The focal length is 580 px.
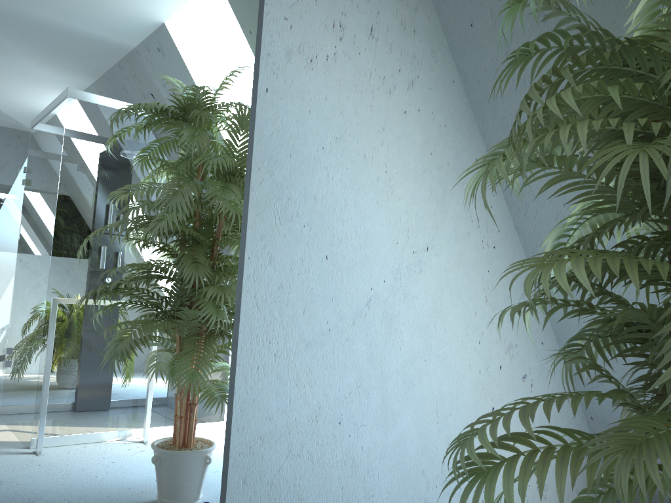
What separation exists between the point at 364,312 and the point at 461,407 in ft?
2.03

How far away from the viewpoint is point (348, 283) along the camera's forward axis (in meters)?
1.86

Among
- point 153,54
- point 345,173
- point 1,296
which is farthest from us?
point 345,173

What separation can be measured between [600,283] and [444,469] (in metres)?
1.21

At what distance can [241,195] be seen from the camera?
1640 mm

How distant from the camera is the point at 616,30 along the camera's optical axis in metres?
1.77

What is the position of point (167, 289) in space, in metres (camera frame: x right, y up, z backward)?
(-0.43, -0.10, -1.50)

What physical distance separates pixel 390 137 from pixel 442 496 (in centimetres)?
130

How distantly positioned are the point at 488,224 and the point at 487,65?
1.99 feet

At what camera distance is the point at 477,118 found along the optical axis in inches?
89.6

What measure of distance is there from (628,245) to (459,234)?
3.67 feet

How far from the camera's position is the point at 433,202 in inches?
83.4

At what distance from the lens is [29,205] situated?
1303mm

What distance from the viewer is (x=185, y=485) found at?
1515 millimetres

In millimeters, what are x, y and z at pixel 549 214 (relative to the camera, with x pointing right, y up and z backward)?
(841, 146, -2284)

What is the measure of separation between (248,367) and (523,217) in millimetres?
1345

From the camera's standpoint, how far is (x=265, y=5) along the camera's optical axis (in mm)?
1688

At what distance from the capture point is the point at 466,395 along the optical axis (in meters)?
2.21

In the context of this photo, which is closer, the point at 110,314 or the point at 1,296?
the point at 1,296

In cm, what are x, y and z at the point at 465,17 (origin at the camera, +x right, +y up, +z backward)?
(47, 84, -209)

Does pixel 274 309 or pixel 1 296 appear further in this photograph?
pixel 274 309

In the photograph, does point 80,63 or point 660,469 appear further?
point 80,63

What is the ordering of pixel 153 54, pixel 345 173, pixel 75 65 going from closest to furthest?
pixel 75 65, pixel 153 54, pixel 345 173
